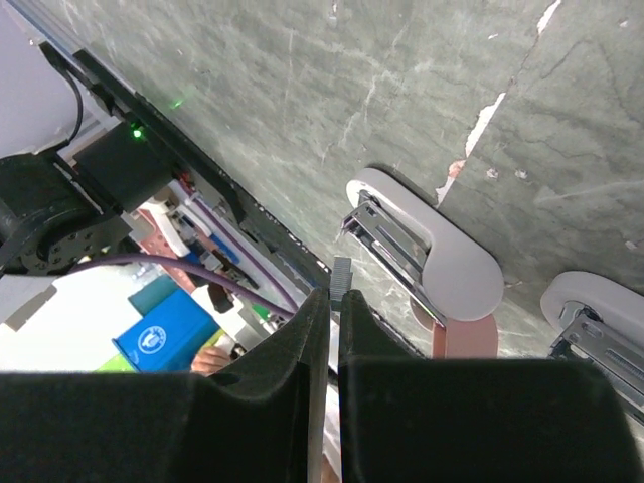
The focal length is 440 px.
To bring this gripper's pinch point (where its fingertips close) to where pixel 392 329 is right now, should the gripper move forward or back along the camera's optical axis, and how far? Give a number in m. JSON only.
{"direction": "forward", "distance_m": 0.144}

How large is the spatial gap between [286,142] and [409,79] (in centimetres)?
9.9

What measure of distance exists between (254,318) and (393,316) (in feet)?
2.71

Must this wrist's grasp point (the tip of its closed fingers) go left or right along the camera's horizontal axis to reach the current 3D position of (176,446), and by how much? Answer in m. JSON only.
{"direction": "left", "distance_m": 0.016}

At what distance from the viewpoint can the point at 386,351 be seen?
0.279 feet

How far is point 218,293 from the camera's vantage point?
70.5 cm

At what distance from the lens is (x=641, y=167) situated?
0.08m

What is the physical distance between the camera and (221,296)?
696mm

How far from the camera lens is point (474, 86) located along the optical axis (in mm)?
95

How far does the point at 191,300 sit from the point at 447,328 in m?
2.64

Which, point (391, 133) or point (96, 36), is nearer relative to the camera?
point (391, 133)

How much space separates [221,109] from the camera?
0.23 meters

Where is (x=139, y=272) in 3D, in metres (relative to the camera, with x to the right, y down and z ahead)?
(-1.152, 0.194, 2.860)

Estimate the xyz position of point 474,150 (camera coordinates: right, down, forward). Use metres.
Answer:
(0.040, -0.024, 0.110)

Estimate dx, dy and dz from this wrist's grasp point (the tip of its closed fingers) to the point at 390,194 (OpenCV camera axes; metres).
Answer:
(0.018, -0.034, 0.002)

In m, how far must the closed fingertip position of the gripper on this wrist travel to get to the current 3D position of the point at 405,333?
0.15

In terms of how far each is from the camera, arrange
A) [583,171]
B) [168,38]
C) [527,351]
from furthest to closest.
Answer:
[168,38] → [527,351] → [583,171]

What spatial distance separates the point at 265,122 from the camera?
0.669 ft

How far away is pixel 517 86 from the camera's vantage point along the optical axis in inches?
3.40

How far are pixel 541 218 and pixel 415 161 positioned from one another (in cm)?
4.2

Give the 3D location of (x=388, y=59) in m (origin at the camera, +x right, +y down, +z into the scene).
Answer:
(0.017, -0.046, 0.110)

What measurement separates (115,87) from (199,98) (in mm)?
168

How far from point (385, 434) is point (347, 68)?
0.378 feet

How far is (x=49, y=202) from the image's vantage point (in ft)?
1.07

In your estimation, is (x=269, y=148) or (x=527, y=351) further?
(x=269, y=148)

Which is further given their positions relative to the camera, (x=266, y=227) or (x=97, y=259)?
(x=97, y=259)

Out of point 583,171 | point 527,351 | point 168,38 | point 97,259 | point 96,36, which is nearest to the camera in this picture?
point 583,171
